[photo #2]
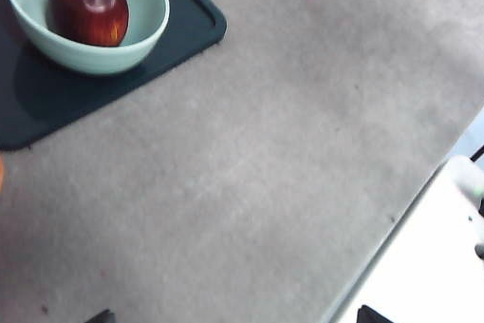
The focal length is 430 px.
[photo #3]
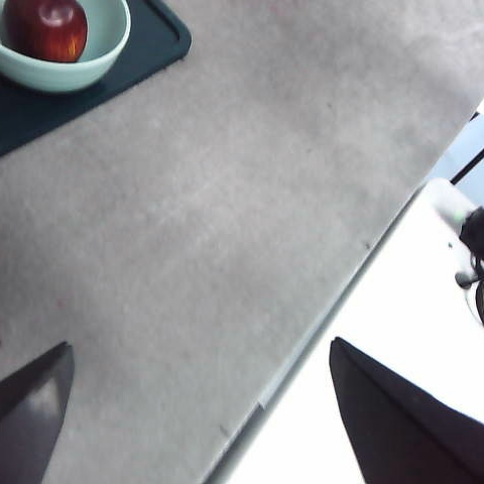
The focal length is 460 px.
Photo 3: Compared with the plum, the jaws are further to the right in the image.
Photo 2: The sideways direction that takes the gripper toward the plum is left.
